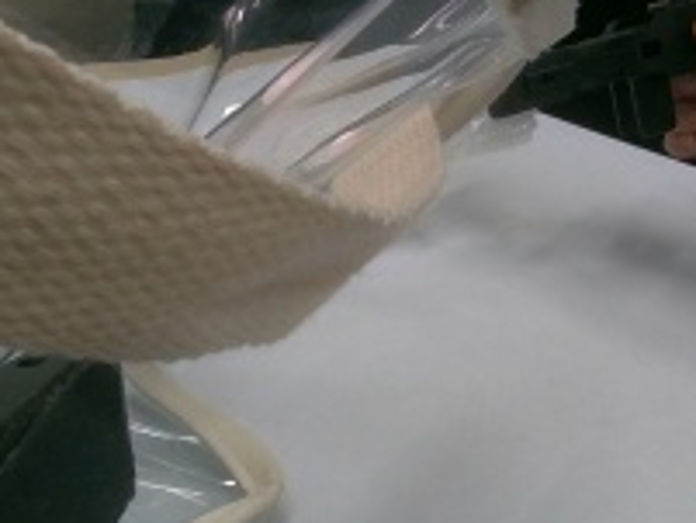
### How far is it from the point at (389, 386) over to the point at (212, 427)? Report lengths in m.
0.072m

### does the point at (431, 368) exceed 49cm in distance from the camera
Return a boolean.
False

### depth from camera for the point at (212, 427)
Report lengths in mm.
201mm

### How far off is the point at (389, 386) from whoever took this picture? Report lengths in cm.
25.3cm

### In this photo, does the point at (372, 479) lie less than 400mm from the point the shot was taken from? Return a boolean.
True

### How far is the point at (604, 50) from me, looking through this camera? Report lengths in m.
0.338m

